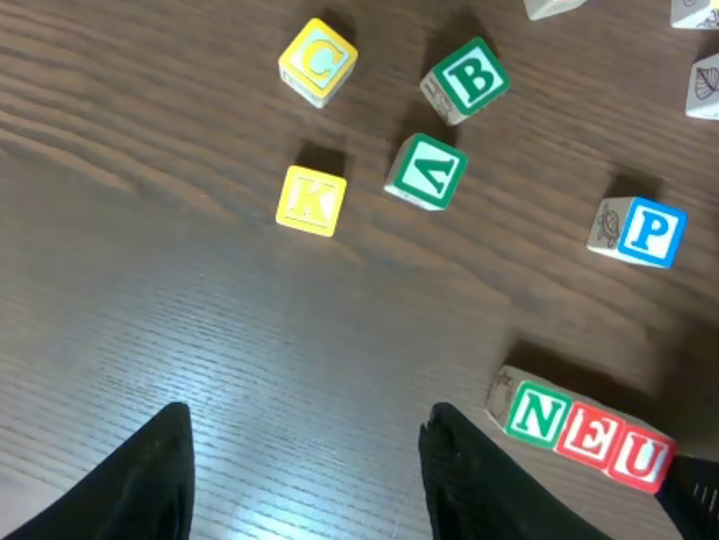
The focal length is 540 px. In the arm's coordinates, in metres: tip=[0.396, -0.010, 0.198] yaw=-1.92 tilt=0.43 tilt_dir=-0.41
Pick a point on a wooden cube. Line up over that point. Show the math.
Wooden cube: pixel (467, 81)
Spot straight below the gripper: (292, 295)
Offset right in the image: about 0.087 m
Offset up in the image: about 0.112 m
Image right, in the arm's axes = (cos(yaw), sin(yaw)) = (cos(-1.92), sin(-1.92)) = (-0.342, -0.940)
Image up, in the arm's axes = (-sin(yaw), cos(yaw)) = (0.940, -0.342)
Move = offset right * image right + offset up * image up = 0.087 * (-0.342, -0.940) + 0.112 * (0.940, -0.342) = (0.076, -0.120) m
Target = tip + move = (0.396, -0.010) + (0.076, -0.120) = (0.472, -0.130) m
Length of the move = sqrt(0.076^2 + (-0.120)^2) = 0.142 m
Lined up to begin with (within 0.02 m)? 0.142 >= 0.02, so no
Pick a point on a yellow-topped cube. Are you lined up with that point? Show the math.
Yellow-topped cube: pixel (312, 189)
Spot straight below the gripper: (292, 295)
Offset right in the image: about 0.010 m
Offset up in the image: about 0.058 m
Image right, in the arm's axes = (cos(yaw), sin(yaw)) = (cos(-1.92), sin(-1.92)) = (-0.342, -0.940)
Image up, in the arm's axes = (-sin(yaw), cos(yaw)) = (0.940, -0.342)
Move = offset right * image right + offset up * image up = 0.010 * (-0.342, -0.940) + 0.058 * (0.940, -0.342) = (0.051, -0.029) m
Target = tip + move = (0.396, -0.010) + (0.051, -0.029) = (0.447, -0.039) m
Length of the move = sqrt(0.051^2 + (-0.029)^2) = 0.059 m
Lined up (within 0.02 m)? 0.059 >= 0.02, so no
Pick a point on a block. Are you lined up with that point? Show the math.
Block: pixel (317, 63)
Spot straight below the gripper: (292, 295)
Offset right in the image: about 0.013 m
Offset up in the image: about 0.121 m
Image right, in the arm's axes = (cos(yaw), sin(yaw)) = (cos(-1.92), sin(-1.92)) = (-0.342, -0.940)
Image up, in the arm's axes = (-sin(yaw), cos(yaw)) = (0.940, -0.342)
Move = offset right * image right + offset up * image up = 0.013 * (-0.342, -0.940) + 0.121 * (0.940, -0.342) = (0.109, -0.054) m
Target = tip + move = (0.396, -0.010) + (0.109, -0.054) = (0.505, -0.064) m
Length of the move = sqrt(0.109^2 + (-0.054)^2) = 0.122 m
Lined up (within 0.02 m)? 0.122 >= 0.02, so no
